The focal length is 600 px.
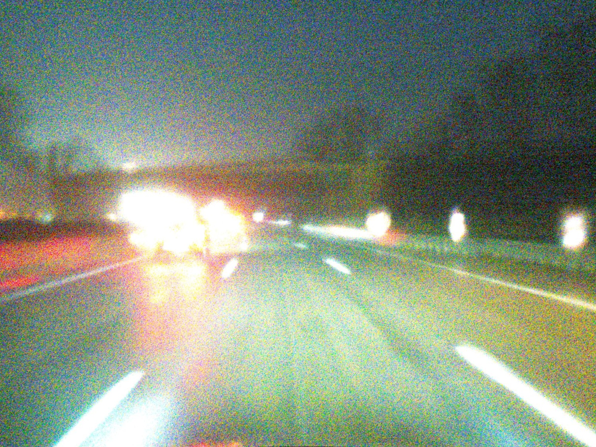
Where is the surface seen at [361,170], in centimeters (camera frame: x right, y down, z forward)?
(631, -498, 5953)

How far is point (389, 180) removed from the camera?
5727cm

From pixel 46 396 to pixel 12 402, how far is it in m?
0.28

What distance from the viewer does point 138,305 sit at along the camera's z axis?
36.4ft

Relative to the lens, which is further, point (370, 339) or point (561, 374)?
point (370, 339)

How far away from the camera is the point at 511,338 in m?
8.19

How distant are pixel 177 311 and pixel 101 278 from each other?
280 inches

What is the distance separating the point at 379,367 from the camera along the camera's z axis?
6.46 metres

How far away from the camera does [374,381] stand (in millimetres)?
5856

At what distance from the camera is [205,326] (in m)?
9.02

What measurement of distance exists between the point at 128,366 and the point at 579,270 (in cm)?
1693

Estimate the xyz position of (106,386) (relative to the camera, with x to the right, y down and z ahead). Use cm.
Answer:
(-177, 143, 556)

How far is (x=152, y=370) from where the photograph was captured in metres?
6.28

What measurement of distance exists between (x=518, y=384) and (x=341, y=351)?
2.18 meters

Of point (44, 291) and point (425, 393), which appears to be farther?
point (44, 291)

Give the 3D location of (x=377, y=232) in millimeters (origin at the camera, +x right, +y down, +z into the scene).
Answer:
(5542, 607, 42151)

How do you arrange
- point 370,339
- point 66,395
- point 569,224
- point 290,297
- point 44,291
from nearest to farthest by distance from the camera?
point 66,395 < point 370,339 < point 290,297 < point 44,291 < point 569,224

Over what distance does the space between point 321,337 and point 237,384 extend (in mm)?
2519

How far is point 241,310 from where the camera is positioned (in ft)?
34.7

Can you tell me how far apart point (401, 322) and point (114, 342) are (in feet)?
14.0

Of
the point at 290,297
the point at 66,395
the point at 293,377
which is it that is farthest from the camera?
the point at 290,297

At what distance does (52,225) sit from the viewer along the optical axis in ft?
76.1
